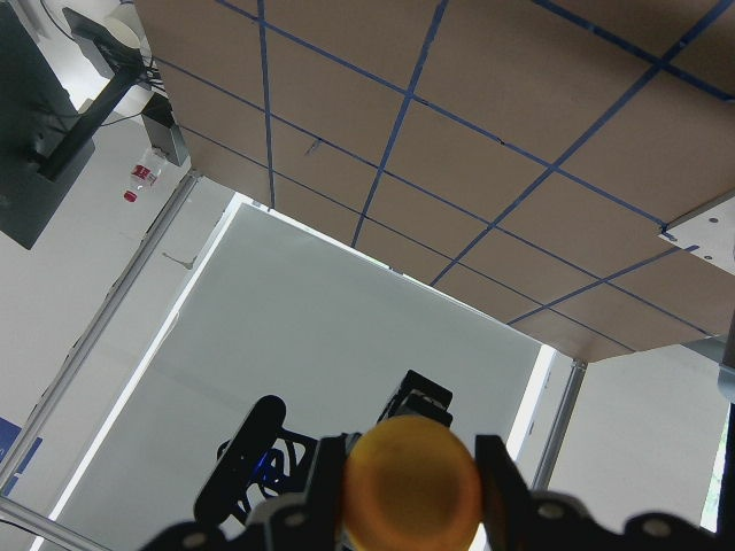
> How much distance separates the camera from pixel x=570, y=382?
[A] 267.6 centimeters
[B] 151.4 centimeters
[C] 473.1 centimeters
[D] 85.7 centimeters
[B] 151.4 centimeters
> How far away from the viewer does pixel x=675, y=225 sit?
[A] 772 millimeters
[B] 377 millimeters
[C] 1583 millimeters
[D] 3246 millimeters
[A] 772 millimeters
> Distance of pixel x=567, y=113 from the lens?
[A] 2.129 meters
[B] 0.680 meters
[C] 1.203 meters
[B] 0.680 meters
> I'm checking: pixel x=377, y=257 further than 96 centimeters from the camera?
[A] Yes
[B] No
[A] Yes
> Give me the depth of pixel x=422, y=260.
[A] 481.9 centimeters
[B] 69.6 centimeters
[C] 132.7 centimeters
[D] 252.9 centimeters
[C] 132.7 centimeters
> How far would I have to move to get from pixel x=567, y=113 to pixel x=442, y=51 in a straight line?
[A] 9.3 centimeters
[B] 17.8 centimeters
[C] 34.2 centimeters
[B] 17.8 centimeters
